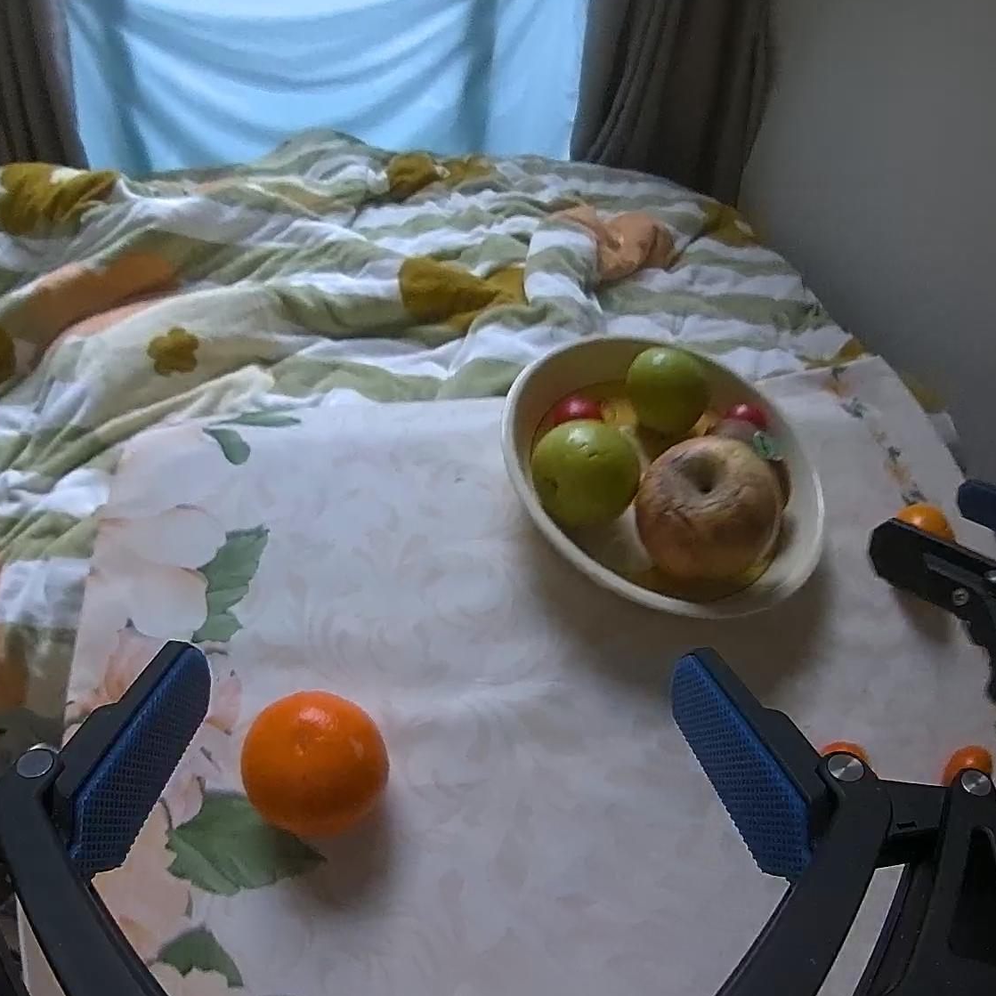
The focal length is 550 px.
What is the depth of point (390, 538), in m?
0.28
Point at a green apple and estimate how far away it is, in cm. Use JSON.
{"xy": [582, 463], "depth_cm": 25.0}
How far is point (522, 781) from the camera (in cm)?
21.0
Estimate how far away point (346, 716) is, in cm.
19.1
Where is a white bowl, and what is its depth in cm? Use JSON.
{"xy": [558, 374], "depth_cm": 32.7}
